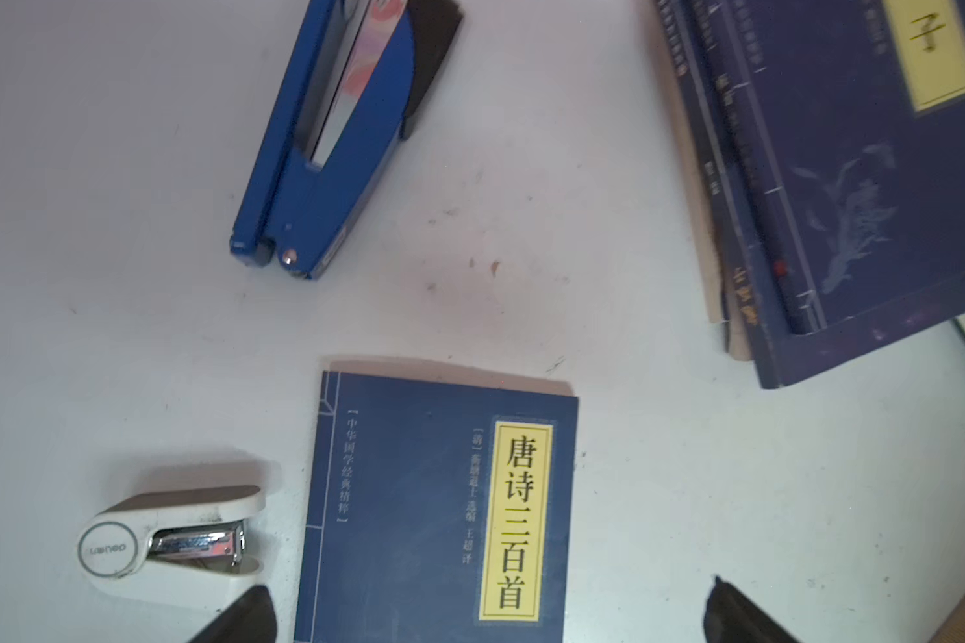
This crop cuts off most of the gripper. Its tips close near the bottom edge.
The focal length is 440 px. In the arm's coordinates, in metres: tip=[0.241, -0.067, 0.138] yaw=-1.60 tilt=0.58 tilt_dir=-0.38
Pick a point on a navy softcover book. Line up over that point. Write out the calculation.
Navy softcover book: at (438, 518)
Going straight down, the gripper lands at: (431, 491)
Offset right in the picture ≈ 0.003 m
Offset up in the picture ≈ -0.012 m
Picture right, in the arm's axes = (cos(yaw), sin(yaw)) = (cos(-1.60), sin(-1.60)) = (-0.029, -1.000)
Picture up, in the arm's axes = (-sin(yaw), cos(yaw)) = (1.000, -0.029)
Move = offset right × picture right + offset up × picture up = 0.003 × (-0.029, -1.000) + (-0.012) × (1.000, -0.029) = (-0.012, -0.003) m
Goal = tip + move = (0.241, -0.067) + (-0.012, -0.003) = (0.229, -0.070) m
Length of the move = √((-0.012)² + (-0.003)²) = 0.012 m
Lined up before moving (within 0.02 m)? 0.012 < 0.02, so yes
